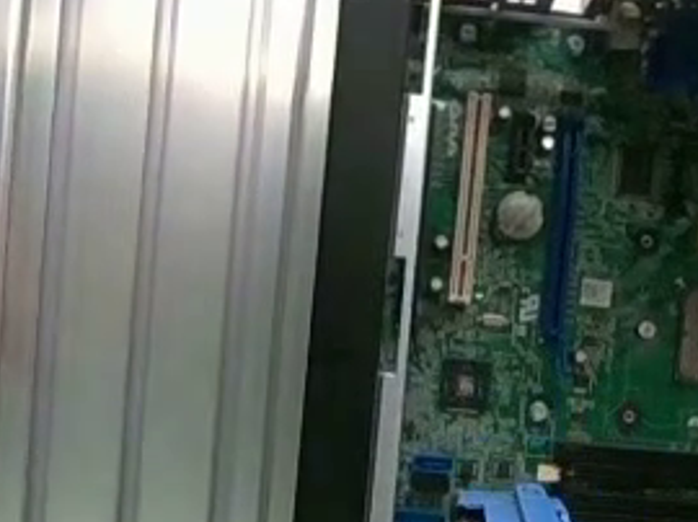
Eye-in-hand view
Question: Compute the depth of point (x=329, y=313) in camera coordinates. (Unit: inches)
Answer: 11 in

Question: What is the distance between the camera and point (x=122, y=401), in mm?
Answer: 450 mm

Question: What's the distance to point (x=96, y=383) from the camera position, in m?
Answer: 0.45 m

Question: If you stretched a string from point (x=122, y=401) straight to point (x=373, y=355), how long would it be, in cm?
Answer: 21 cm

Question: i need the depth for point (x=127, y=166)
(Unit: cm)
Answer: 46 cm

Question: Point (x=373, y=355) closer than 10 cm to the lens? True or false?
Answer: false

